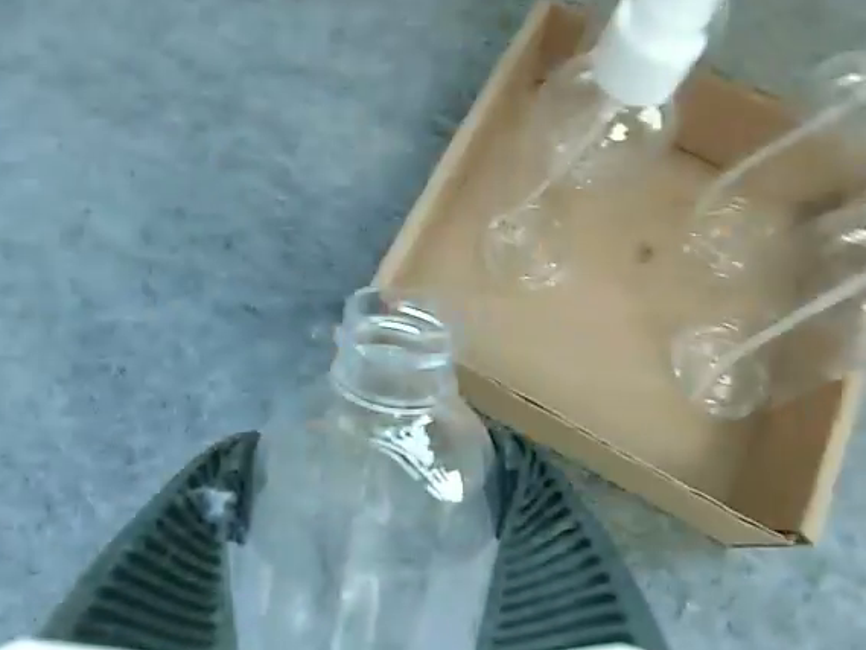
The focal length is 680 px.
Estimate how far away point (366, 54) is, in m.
0.303
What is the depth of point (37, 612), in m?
0.214
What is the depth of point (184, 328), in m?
0.251
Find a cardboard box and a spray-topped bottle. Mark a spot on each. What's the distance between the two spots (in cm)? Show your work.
Cardboard box: pixel (566, 361), depth ≈ 25.9 cm
Spray-topped bottle: pixel (608, 117), depth ≈ 18.9 cm
Offset in the image plane ≈ 7.1 cm
Depth offset = 25.9 - 18.9 = 7.0 cm
Straight-line distance = √(offset in the image plane² + depth offset²) = √(7.1² + 7.0²) = 10.0 cm
